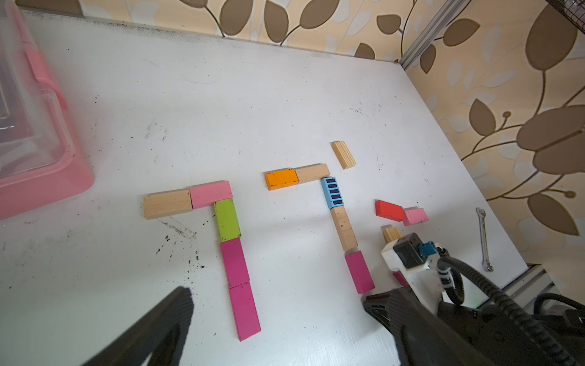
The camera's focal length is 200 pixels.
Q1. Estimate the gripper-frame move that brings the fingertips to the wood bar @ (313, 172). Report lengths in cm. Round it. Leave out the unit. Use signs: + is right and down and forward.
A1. [4, 8, 31]

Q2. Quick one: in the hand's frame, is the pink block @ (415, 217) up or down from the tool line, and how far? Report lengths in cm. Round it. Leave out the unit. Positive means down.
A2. 18

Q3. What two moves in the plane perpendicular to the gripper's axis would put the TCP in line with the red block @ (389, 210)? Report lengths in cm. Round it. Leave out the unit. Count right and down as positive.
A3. [20, 15]

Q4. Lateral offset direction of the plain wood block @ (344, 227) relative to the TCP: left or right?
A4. right

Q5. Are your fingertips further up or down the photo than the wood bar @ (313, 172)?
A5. down

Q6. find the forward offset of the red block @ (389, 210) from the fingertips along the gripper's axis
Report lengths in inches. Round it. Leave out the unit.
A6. 12

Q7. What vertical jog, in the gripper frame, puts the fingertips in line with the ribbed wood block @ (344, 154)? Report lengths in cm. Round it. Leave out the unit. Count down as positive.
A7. 6

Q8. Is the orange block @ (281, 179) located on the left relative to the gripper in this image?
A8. yes

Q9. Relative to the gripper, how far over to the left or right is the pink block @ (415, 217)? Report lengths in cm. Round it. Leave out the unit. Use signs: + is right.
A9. 27

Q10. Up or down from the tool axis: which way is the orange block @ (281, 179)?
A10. down

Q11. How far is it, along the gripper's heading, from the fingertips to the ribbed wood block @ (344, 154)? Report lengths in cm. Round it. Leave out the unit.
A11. 37

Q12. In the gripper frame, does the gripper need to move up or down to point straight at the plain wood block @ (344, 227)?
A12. down

